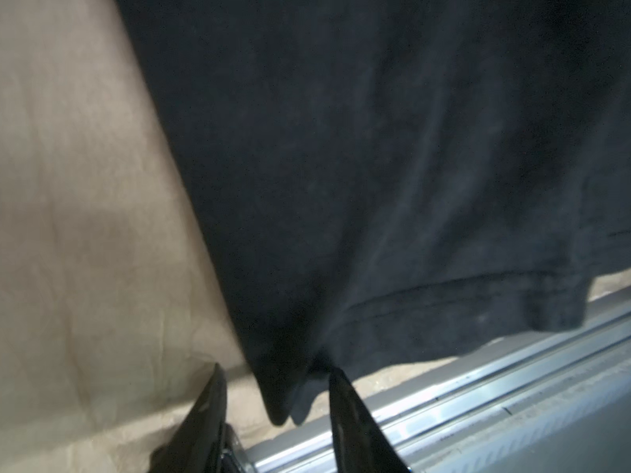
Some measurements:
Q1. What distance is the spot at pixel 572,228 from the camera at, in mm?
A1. 96 mm.

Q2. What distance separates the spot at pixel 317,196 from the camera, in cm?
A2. 7.0 cm.

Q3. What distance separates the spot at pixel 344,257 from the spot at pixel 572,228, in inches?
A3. 2.9 in.

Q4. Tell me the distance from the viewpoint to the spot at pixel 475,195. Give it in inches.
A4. 3.3 in.

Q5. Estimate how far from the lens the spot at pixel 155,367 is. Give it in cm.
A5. 8.0 cm.

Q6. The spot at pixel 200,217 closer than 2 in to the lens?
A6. No.

